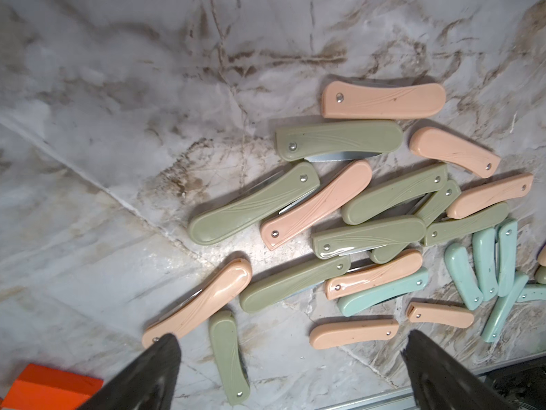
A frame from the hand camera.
How long is the green knife @ 274,288, measured along its longest visible side? Roughly is fine. 4 inches
Does the width of the green knife @ 274,288 exceed 2 inches? No
